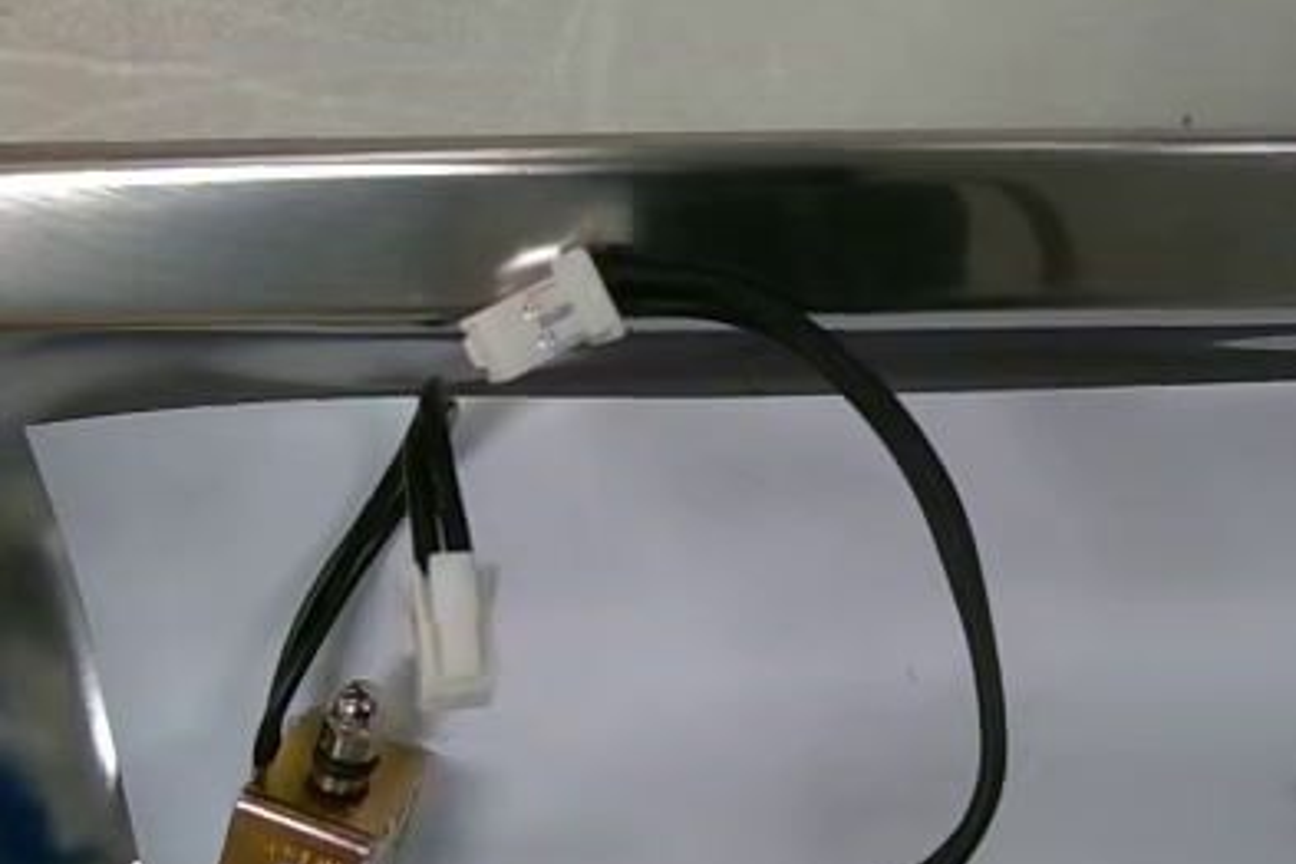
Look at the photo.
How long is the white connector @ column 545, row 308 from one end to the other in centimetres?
1 centimeter
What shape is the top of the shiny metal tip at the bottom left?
rounded, like a dome
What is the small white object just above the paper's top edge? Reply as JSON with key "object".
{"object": "connector"}
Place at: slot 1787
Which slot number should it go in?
slot 1787
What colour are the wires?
black
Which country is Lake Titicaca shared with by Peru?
Bolivia
